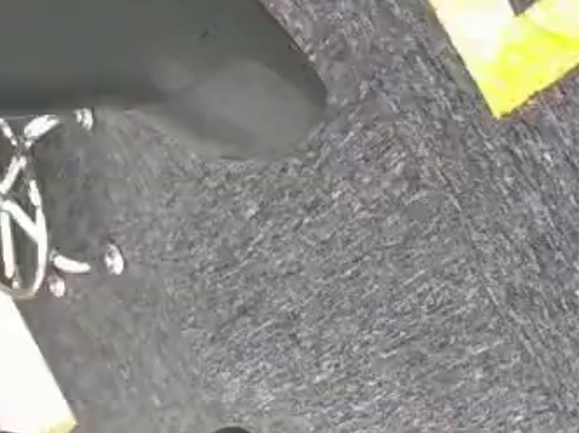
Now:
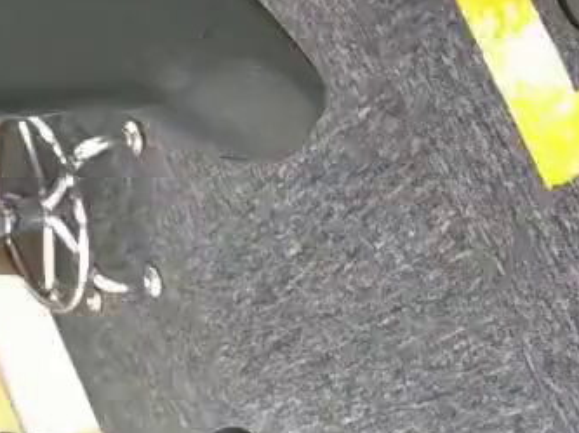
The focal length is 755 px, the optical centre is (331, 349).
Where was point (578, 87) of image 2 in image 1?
[518, 11]
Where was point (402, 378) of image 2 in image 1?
[369, 328]
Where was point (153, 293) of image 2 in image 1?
[116, 270]
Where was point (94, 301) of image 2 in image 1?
[58, 286]
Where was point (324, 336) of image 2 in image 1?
[288, 295]
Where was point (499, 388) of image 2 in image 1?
[465, 327]
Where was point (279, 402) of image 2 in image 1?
[249, 368]
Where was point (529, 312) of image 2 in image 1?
[488, 246]
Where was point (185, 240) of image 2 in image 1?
[143, 213]
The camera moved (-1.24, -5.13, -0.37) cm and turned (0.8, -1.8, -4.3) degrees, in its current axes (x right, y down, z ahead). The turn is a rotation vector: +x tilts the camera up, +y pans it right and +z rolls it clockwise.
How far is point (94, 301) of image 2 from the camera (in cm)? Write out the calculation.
Same point in image 1: (58, 286)
Lens distortion: small
Corrected for the turn = (58, 286) rotated by (-0.8, 1.8, 4.3) degrees = (90, 278)
Shift in y = 278 − 301 = -23 px
Pixels from centre = 278 − 349 = -71 px
Depth = (focal length × move down − pixels from centre × move ahead) / shift = (755 × (-5.13) − (-71) × (-0.37)) / (-23) = (-3873.15 − 26.27) / (-23) = -3899.42 / (-23) = 169.5 cm
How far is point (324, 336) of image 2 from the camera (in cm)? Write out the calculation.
Same point in image 1: (288, 295)
Lens distortion: small
Corrected for the turn = (288, 295) rotated by (-0.8, 1.8, 4.3) degrees = (316, 303)
Shift in y = 303 − 336 = -33 px
Pixels from centre = 303 − 349 = -46 px
Depth = (focal length × move down − pixels from centre × move ahead) / shift = (755 × (-5.13) − (-46) × (-0.37)) / (-33) = (-3873.15 − 17.02) / (-33) = -3890.17 / (-33) = 117.9 cm
